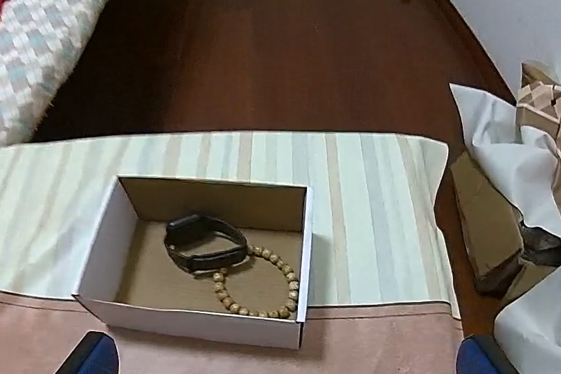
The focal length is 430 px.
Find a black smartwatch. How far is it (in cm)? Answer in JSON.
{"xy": [187, 231], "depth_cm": 38.8}
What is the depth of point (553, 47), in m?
0.85
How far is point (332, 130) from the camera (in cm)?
111.7
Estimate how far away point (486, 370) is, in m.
0.09
